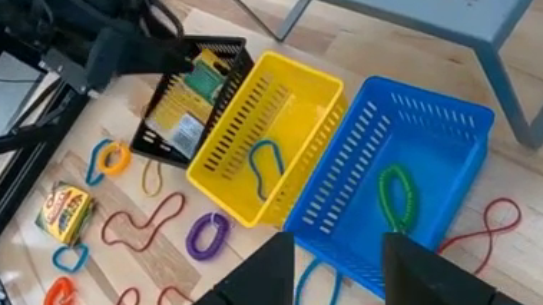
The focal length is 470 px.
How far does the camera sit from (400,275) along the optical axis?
0.087 metres

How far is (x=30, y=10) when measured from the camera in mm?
422

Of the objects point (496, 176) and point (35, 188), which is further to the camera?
point (35, 188)

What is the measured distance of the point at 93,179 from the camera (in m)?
0.665

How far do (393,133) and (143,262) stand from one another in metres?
0.323

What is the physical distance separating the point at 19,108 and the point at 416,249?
0.941 m

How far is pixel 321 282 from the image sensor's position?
406mm

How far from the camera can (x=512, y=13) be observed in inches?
9.26

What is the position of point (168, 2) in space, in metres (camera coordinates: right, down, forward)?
(-0.159, -0.232, 0.738)

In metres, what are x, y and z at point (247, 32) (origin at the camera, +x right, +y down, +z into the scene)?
(-0.030, -0.152, 0.599)

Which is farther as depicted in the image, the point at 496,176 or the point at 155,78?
the point at 155,78

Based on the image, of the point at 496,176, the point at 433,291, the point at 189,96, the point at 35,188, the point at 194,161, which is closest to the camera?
the point at 433,291

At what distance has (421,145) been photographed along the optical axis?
0.400 meters

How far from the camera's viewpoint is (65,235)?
632 millimetres

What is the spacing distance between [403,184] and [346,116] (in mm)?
75

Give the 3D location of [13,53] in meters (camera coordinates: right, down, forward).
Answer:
(-0.547, -0.209, 1.021)

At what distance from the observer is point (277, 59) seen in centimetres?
46.4

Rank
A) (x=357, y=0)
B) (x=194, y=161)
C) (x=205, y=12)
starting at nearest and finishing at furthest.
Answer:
(x=357, y=0) < (x=194, y=161) < (x=205, y=12)

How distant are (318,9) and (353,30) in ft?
0.212

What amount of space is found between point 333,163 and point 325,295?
116 millimetres

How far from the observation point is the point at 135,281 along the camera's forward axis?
1.775 ft

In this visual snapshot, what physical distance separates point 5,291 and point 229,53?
1.593 ft

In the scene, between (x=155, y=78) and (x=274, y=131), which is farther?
(x=155, y=78)
